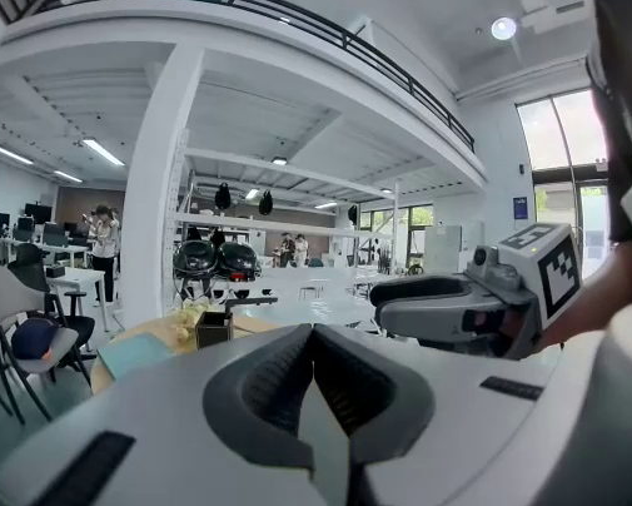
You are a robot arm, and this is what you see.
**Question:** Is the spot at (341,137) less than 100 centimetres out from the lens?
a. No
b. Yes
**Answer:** a

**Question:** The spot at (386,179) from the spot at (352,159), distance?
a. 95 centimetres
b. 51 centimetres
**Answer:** a

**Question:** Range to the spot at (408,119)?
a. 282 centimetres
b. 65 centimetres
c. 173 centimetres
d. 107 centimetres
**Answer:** c

